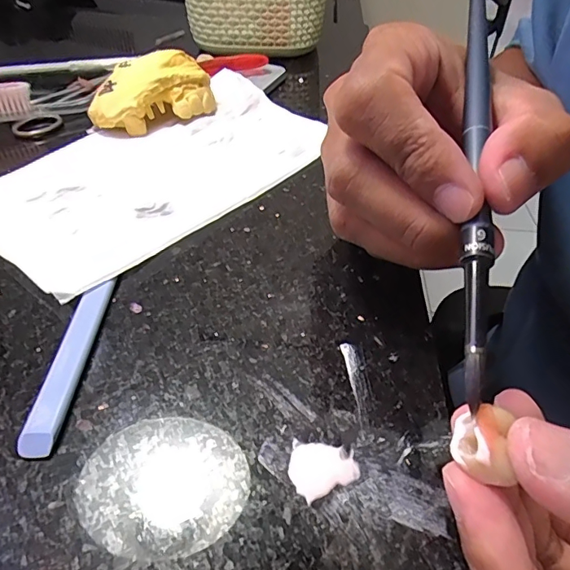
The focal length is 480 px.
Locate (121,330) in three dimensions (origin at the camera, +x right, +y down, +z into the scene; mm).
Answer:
(-56, 16, 164)

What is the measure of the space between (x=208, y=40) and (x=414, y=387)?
0.325 meters

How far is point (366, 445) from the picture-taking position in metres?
0.135

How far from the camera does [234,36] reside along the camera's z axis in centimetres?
36.1

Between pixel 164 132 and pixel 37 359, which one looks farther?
pixel 164 132

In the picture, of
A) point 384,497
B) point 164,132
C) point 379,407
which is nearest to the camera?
point 384,497

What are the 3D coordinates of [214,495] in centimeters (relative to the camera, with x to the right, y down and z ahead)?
(-1.8, 5.5, 12.4)

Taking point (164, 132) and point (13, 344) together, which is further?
point (164, 132)

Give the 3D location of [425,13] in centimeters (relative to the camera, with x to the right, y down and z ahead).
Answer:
(30.7, -59.3, 104.0)

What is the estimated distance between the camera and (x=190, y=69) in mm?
260

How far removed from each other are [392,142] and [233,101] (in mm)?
186

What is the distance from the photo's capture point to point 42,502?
0.121 m

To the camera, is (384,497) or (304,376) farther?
(304,376)

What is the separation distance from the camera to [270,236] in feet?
0.678

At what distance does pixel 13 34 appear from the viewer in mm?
569

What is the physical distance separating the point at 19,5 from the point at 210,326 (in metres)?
0.528

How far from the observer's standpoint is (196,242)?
20.1cm

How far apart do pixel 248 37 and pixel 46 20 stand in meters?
0.340

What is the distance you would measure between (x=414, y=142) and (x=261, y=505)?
0.103 metres

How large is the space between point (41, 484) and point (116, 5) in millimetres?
678

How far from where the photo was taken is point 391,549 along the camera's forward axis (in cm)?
11.5

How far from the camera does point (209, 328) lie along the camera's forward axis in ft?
0.546

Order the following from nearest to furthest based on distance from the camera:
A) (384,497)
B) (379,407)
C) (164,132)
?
(384,497)
(379,407)
(164,132)
